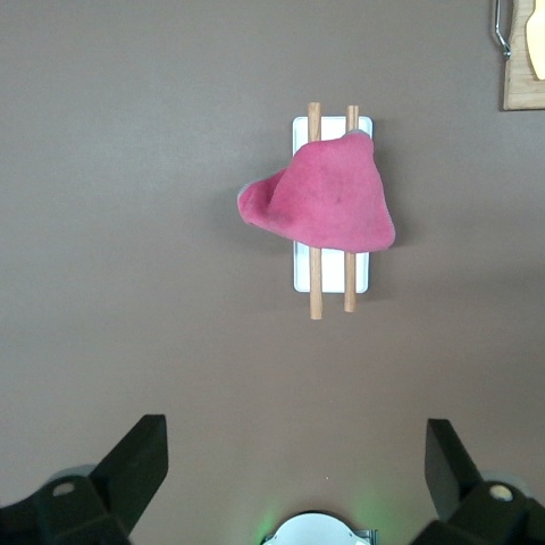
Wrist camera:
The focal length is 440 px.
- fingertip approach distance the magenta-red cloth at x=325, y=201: 0.33 metres
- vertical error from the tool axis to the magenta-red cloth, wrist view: up: 0.12 metres
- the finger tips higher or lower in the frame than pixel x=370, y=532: higher
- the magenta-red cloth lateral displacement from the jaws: right: 0.01 metres
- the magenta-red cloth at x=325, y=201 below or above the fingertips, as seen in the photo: above
